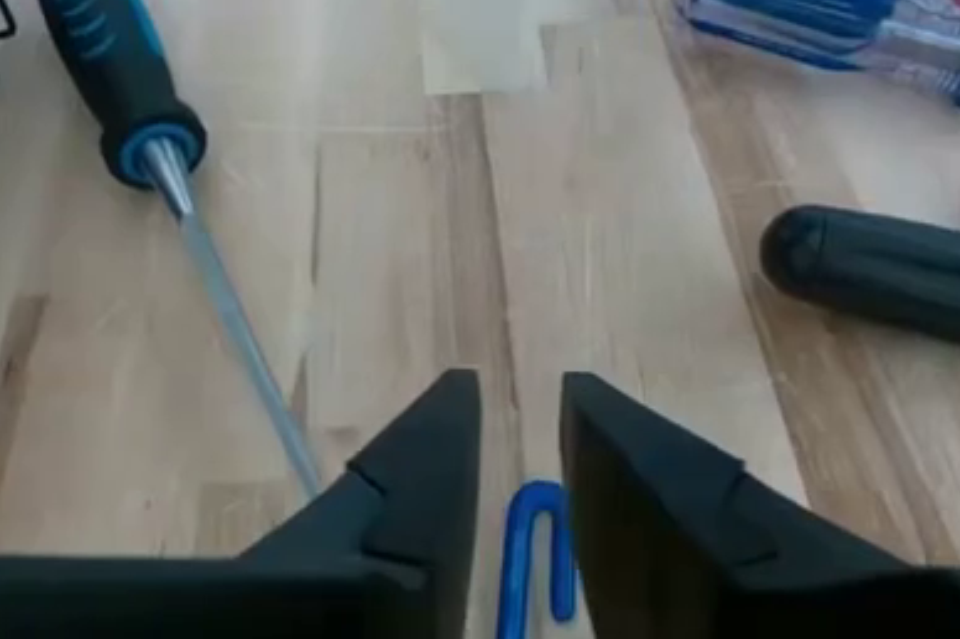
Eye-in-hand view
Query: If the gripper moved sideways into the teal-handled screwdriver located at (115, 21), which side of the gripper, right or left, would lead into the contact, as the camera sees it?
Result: left
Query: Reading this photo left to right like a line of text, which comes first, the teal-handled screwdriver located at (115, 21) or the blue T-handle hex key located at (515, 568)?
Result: the teal-handled screwdriver
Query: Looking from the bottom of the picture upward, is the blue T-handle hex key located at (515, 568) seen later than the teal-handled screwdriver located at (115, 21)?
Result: no
